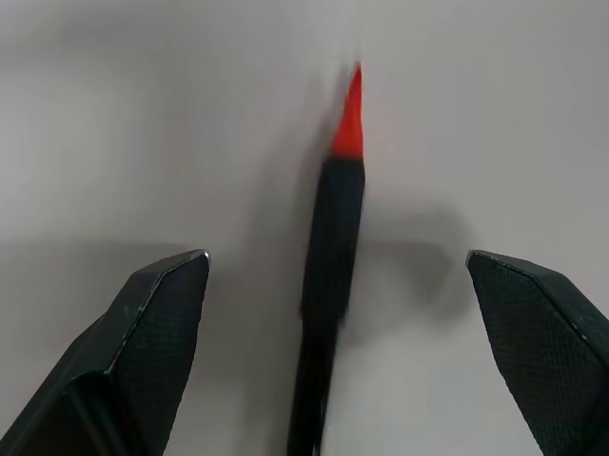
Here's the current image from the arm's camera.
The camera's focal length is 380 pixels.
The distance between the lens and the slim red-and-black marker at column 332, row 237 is 10.0 cm.
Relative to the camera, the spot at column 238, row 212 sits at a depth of 10.2 cm.
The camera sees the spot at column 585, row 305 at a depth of 6.8 cm.
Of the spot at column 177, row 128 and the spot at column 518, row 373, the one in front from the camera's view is the spot at column 518, row 373.
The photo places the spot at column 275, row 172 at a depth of 10.3 cm.
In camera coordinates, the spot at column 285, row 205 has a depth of 10.3 cm.
